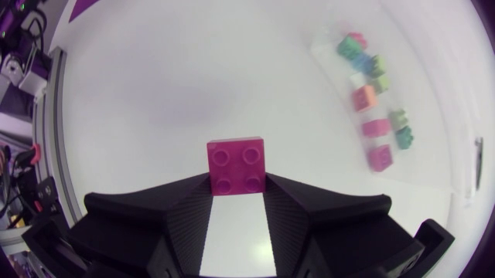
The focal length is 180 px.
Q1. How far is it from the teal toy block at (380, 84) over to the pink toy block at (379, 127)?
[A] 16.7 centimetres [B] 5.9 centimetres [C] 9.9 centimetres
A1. B

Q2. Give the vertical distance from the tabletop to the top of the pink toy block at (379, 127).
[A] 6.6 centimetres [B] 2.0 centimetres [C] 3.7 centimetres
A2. A

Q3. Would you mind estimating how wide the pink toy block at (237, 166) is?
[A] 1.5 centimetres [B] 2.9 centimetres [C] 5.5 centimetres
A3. B

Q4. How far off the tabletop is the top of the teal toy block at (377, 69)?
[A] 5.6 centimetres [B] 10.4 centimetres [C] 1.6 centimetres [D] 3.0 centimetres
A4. B

